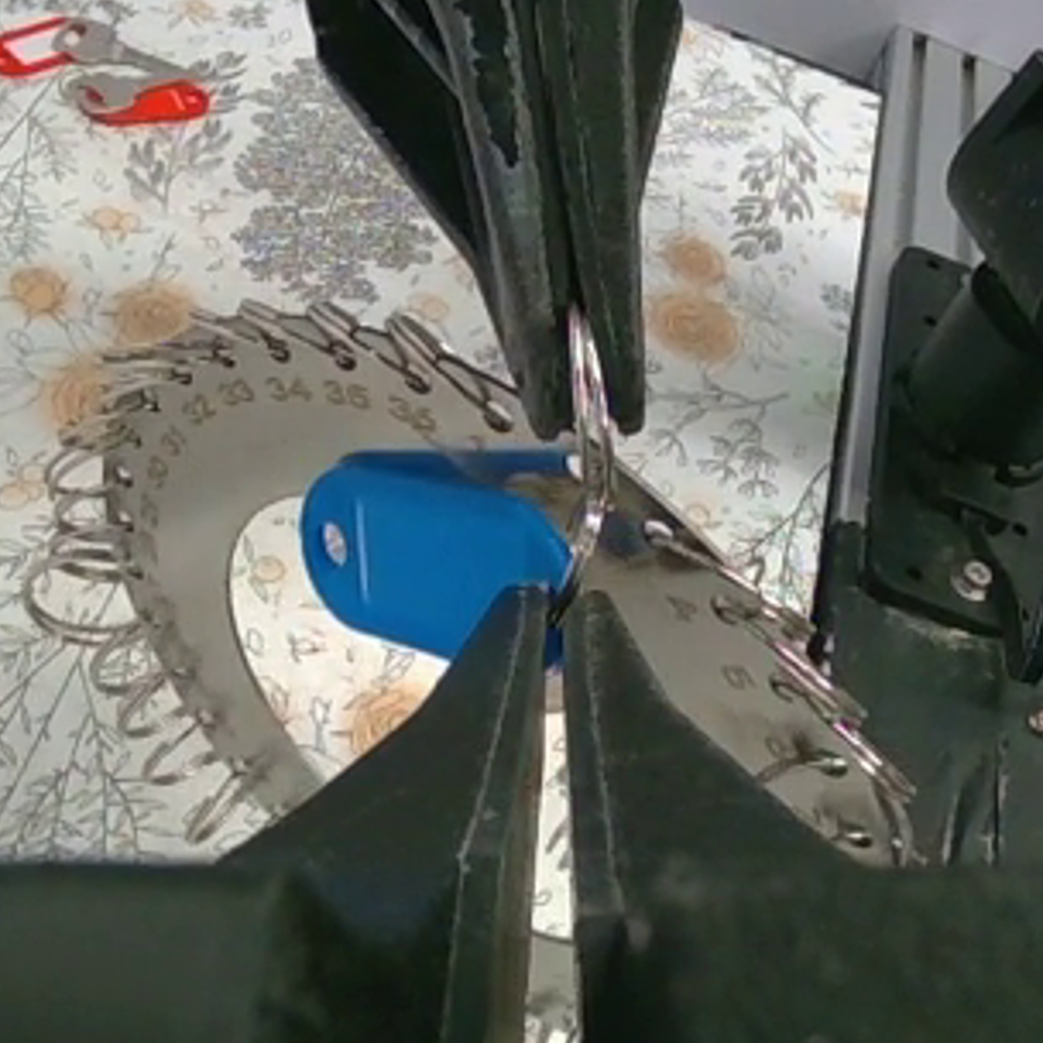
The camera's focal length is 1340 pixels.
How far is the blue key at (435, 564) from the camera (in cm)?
16.8
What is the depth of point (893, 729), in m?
0.422
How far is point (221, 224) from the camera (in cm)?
49.1
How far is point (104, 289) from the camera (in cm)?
45.4
